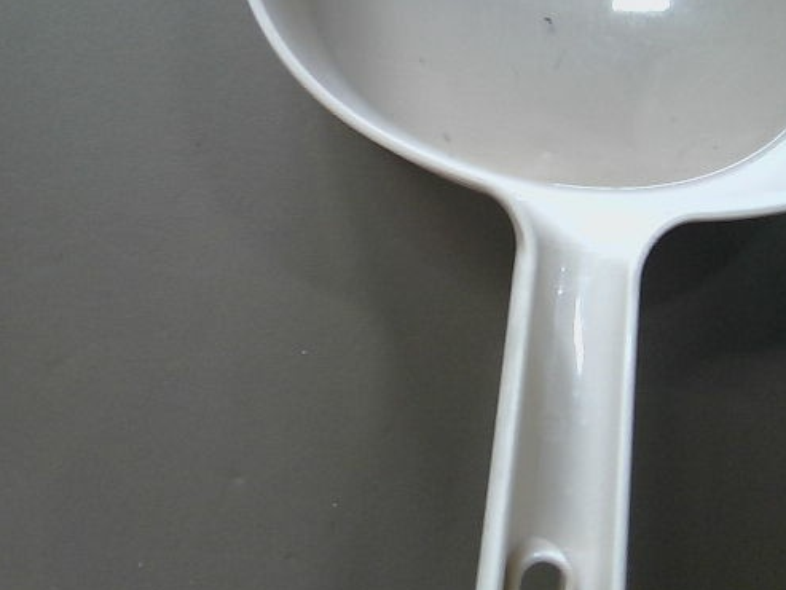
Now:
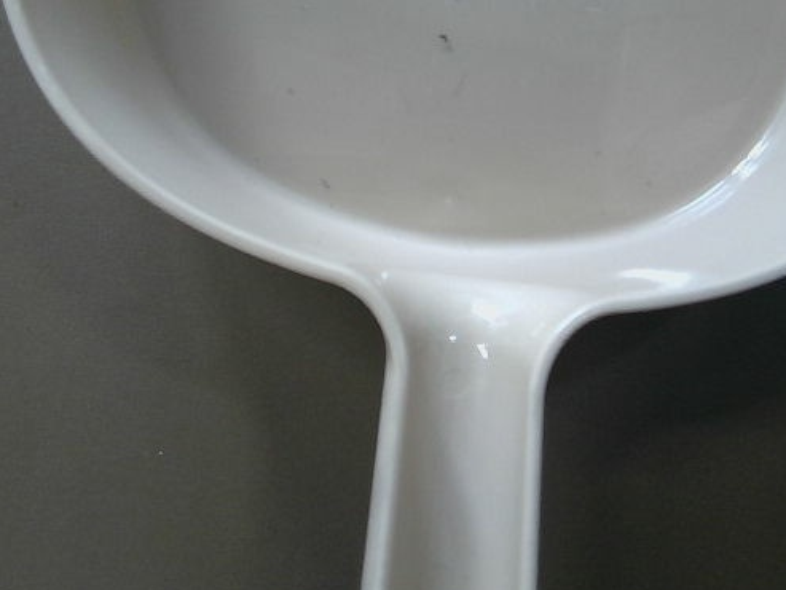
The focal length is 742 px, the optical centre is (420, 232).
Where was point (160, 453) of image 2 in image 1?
[303, 351]
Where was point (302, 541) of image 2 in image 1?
[415, 431]
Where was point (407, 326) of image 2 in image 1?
[535, 223]
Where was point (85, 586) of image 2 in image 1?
[238, 455]
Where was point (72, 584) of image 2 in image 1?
[228, 453]
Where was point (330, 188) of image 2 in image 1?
[451, 141]
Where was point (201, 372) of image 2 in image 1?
[339, 287]
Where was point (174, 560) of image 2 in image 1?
[311, 439]
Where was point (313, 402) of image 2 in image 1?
[428, 317]
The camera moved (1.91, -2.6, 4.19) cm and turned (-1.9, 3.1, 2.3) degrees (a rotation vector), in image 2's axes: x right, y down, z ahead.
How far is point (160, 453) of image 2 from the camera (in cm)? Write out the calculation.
In image 1: (303, 351)
Lens distortion: small
Without the rotation = (303, 351) rotated by (1.9, -3.1, -2.3) degrees = (267, 332)
Shift in y = 332 - 453 = -121 px
Pixels from centre = 332 - 232 = 100 px
Depth = (focal length * move down - pixels from centre * move ahead) / shift = (742 * (-2.6) - 100 * 4.19) / (-121) = (-1929.2 - 419) / (-121) = -2348.2 / (-121) = 19.4 cm
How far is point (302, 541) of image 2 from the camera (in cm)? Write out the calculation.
In image 1: (415, 431)
Lens distortion: small
Without the rotation = (415, 431) rotated by (1.9, -3.1, -2.3) degrees = (382, 406)
Shift in y = 406 - 541 = -135 px
Pixels from centre = 406 - 232 = 174 px
Depth = (focal length * move down - pixels from centre * move ahead) / shift = (742 * (-2.6) - 174 * 4.19) / (-135) = (-1929.2 - 729.06) / (-135) = -2658.26 / (-135) = 19.7 cm
